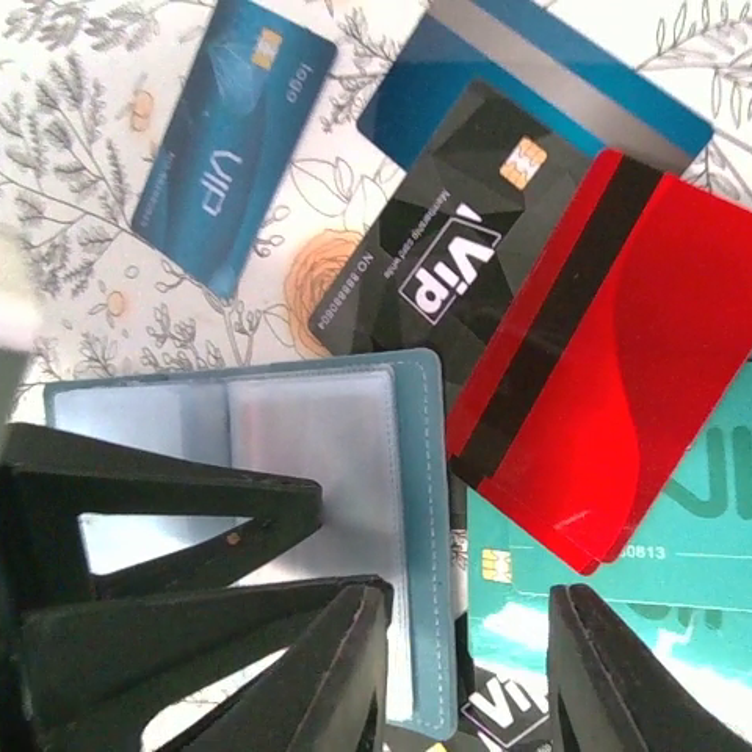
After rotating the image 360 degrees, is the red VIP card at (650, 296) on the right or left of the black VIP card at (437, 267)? right
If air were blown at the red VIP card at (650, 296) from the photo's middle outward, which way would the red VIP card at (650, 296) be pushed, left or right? right
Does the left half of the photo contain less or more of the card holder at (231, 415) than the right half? more
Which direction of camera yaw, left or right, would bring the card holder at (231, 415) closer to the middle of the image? left
